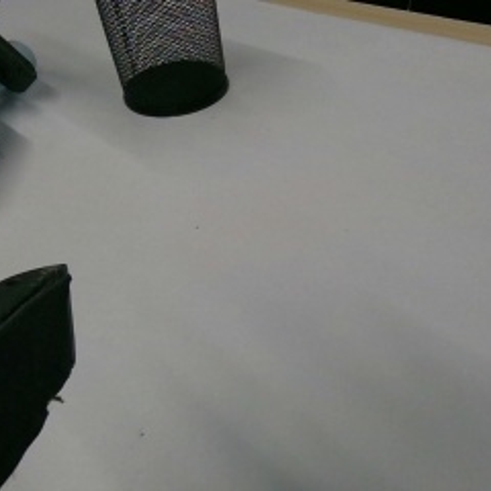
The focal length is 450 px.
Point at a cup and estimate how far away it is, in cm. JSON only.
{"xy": [162, 31], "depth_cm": 28.7}
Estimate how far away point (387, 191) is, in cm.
24.1
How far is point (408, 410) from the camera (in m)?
0.159
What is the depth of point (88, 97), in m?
0.358
